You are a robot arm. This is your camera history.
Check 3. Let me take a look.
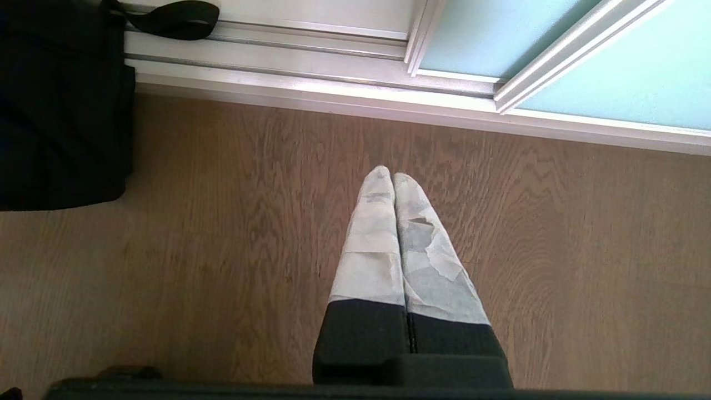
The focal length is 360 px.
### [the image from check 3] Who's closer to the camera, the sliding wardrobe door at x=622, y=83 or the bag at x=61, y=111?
sliding wardrobe door

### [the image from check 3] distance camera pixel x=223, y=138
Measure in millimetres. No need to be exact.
601

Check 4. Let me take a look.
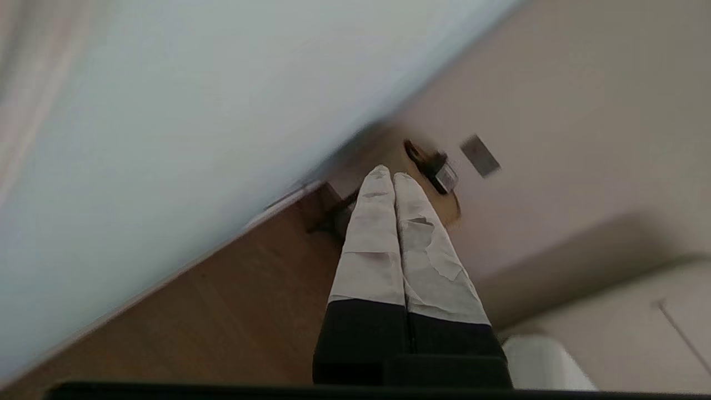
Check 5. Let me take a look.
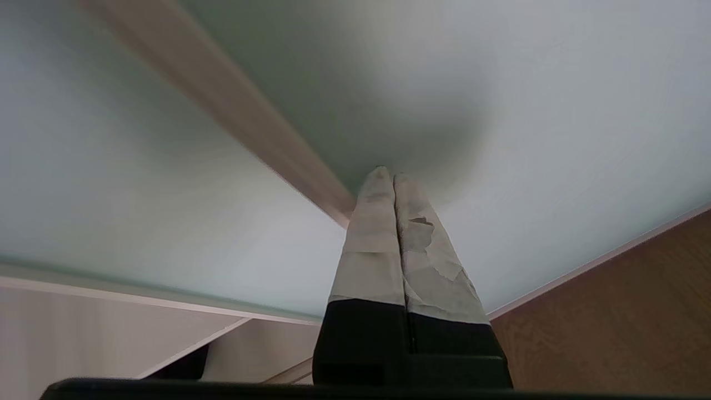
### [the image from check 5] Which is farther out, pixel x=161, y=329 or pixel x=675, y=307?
pixel x=675, y=307

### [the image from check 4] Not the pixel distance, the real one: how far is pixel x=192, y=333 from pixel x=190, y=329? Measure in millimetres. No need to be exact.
12

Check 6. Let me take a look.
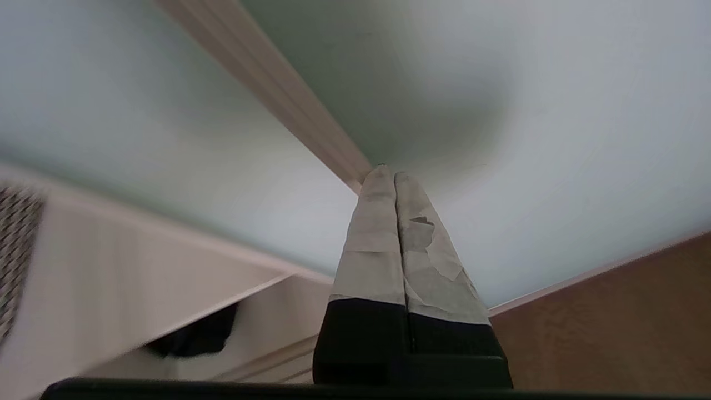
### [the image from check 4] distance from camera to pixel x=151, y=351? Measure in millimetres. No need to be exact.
1014

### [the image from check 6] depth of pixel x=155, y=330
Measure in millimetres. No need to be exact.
508

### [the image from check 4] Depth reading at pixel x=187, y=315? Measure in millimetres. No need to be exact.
1133

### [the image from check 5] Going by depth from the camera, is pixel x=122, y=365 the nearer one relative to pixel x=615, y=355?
Yes.

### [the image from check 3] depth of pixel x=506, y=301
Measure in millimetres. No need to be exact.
619

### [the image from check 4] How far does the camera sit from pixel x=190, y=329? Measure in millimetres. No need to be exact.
1119

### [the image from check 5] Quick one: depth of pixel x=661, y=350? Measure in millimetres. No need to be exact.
783

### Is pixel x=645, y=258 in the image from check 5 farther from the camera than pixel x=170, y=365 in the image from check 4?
No.

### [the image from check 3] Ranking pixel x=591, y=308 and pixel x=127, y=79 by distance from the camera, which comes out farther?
pixel x=591, y=308

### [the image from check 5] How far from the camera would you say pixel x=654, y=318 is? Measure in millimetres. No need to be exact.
810

